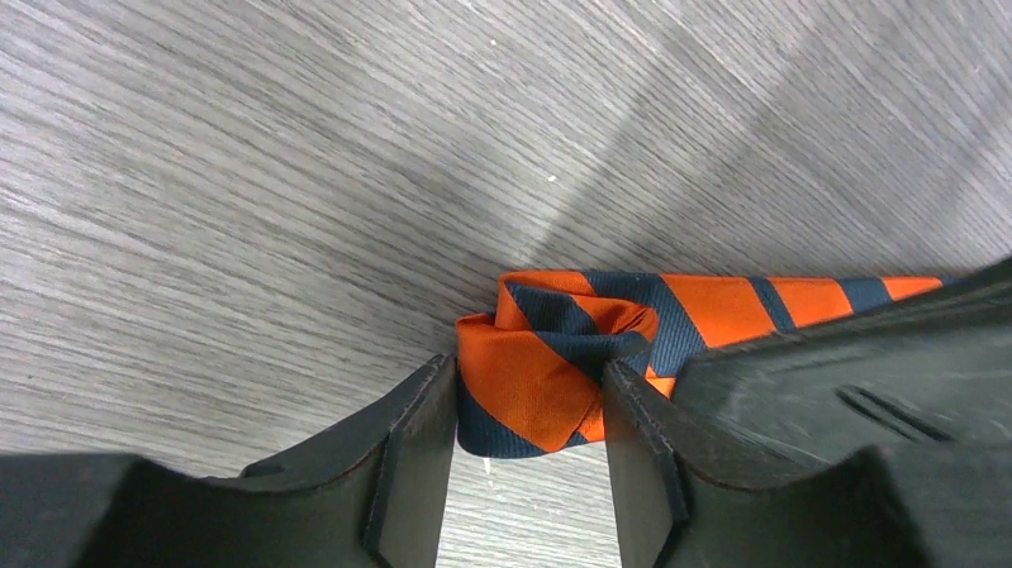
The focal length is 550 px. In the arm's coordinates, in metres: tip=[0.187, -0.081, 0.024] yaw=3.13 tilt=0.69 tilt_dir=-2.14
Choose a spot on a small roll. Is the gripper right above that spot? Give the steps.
Small roll: pixel (537, 367)
Spot straight below the gripper: (527, 372)
Offset right in the picture ≈ -0.001 m
Offset up in the picture ≈ 0.006 m
Picture right, in the arm's axes = (cos(yaw), sin(yaw)) = (cos(3.13), sin(3.13)) = (-1.000, 0.012)
Picture up, in the arm's axes = (-sin(yaw), cos(yaw)) = (-0.012, -1.000)
Move = offset right × picture right + offset up × picture up = -0.001 × (-1.000, 0.012) + 0.006 × (-0.012, -1.000) = (0.001, -0.006) m
Goal = tip + move = (0.187, -0.081) + (0.001, -0.006) = (0.188, -0.087) m
Length of the move = √(0.001² + (-0.006)²) = 0.006 m
Lined up (within 0.02 m)? 0.006 < 0.02, so yes
